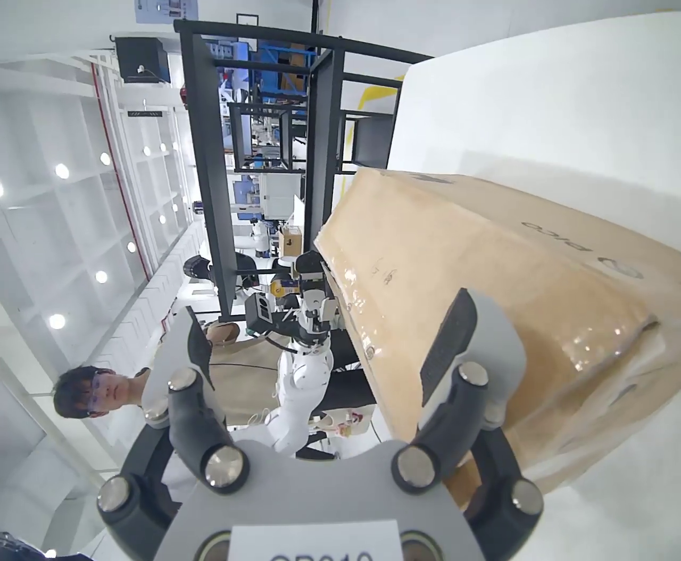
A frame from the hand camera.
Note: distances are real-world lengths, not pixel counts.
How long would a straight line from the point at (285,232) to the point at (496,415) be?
About 1956 mm.
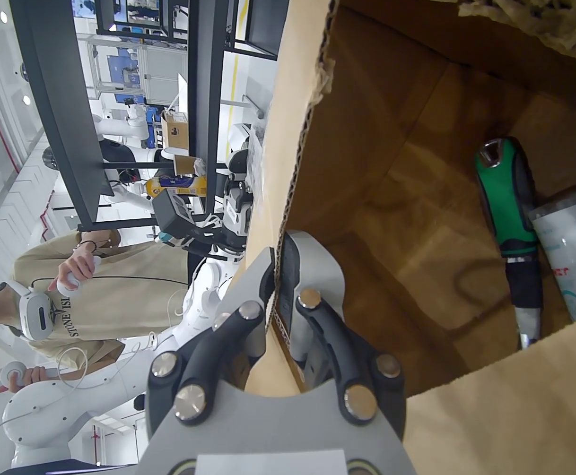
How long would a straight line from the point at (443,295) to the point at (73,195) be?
About 727 mm.
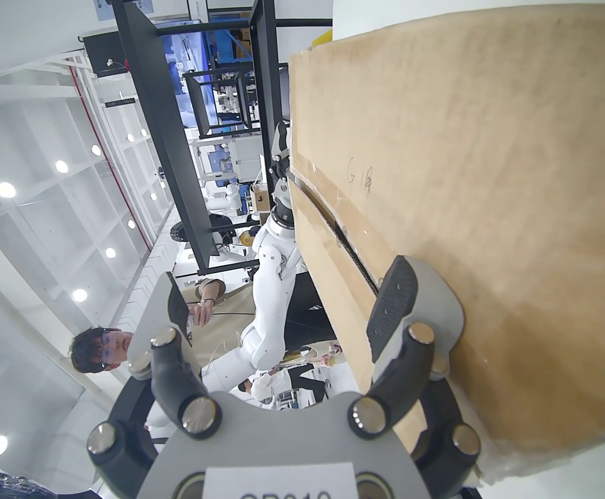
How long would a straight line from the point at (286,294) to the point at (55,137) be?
About 5430 mm.
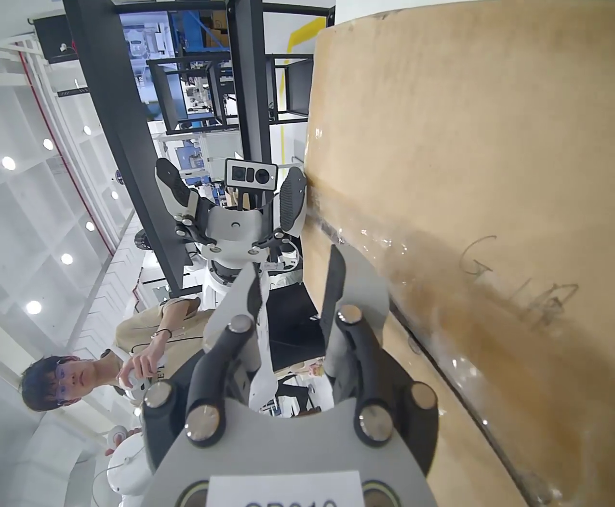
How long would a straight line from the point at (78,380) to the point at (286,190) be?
About 1214 mm.
